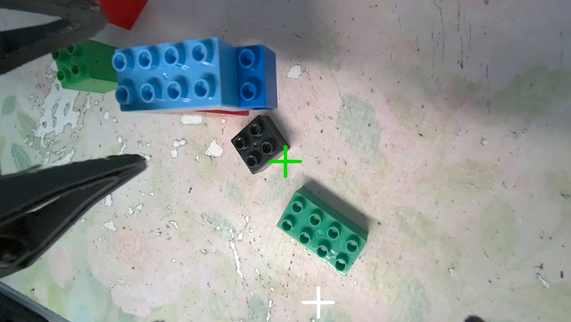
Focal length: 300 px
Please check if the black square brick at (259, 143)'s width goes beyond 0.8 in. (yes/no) yes
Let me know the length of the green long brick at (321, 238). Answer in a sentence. The object referred to as the green long brick at (321, 238) is roughly 2.4 in long.
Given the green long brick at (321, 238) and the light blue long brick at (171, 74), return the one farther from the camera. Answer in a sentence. For the green long brick at (321, 238) versus the light blue long brick at (171, 74), the deeper object is the green long brick.
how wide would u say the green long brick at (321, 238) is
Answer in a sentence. The green long brick at (321, 238) measures 1.4 in across.
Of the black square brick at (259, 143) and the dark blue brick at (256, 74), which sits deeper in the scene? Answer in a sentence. Measured from the camera, the farther of the black square brick at (259, 143) and the dark blue brick at (256, 74) is the black square brick.
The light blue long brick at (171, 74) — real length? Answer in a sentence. The length of the light blue long brick at (171, 74) is about 2.6 in.
